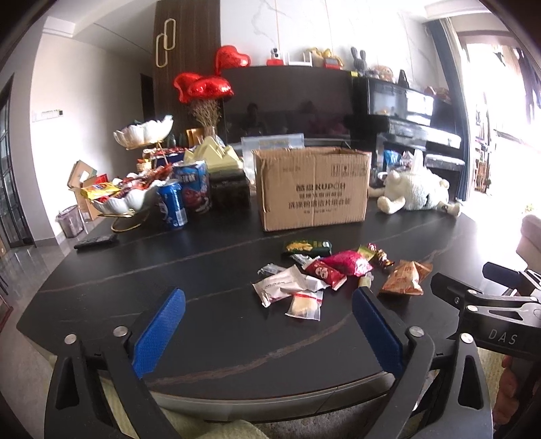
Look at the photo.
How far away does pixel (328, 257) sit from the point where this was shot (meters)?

Roughly 0.316 m.

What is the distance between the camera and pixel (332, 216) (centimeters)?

Roughly 42.3 cm.

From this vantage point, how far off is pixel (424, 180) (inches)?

Roughly 18.1 in.

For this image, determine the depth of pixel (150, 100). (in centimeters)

Roughly 287.6 cm.

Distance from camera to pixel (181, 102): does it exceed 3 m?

Nope.

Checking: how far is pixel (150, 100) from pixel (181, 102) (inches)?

Roughly 92.2 in.

